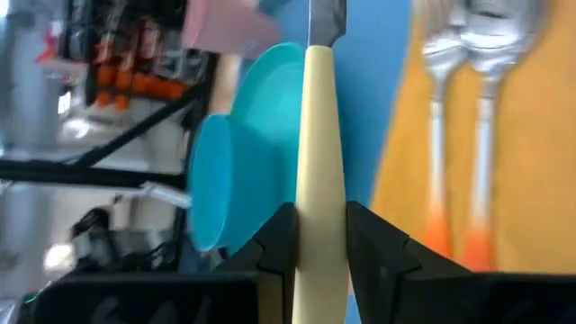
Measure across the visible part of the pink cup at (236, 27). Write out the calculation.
Actual size ~ 12.4 cm
Edges: (186, 20), (279, 34)
Apparent size = sqrt((279 - 186)**2 + (34 - 20)**2) = 94 px
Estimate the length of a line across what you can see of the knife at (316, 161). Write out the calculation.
Actual size ~ 1.5 cm
Edges: (298, 161), (342, 162)
Apparent size = sqrt((342 - 298)**2 + (162 - 161)**2) = 44 px
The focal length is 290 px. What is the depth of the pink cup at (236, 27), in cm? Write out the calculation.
Distance from the camera = focal length * actual size / apparent size = 290 * 12.4 / 94 = 38.3 cm
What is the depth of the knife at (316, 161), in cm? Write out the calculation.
Distance from the camera = focal length * actual size / apparent size = 290 * 1.5 / 44 = 9.9 cm
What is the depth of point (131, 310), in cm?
3.6
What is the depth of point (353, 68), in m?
0.262
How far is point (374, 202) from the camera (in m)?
0.221
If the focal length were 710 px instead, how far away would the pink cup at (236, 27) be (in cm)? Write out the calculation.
Distance from the camera = focal length * actual size / apparent size = 710 * 12.4 / 94 = 93.7 cm
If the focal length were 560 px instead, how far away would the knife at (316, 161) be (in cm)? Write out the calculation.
Distance from the camera = focal length * actual size / apparent size = 560 * 1.5 / 44 = 19.1 cm
